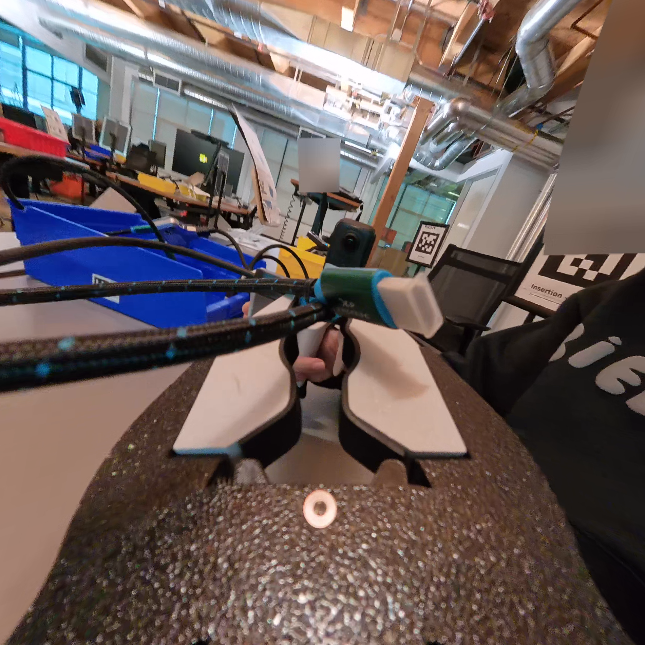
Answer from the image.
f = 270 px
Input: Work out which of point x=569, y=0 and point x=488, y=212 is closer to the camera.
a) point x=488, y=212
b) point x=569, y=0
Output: b
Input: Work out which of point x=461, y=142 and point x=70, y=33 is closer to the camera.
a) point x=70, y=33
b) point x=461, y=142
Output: b
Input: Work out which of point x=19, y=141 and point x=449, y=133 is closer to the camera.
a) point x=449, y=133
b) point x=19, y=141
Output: b
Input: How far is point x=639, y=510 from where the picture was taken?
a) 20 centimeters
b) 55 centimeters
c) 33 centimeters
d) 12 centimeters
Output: a
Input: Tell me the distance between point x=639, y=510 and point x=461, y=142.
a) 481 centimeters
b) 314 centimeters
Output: a
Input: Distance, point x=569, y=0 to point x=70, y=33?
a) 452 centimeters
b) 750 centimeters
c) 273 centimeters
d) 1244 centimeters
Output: b
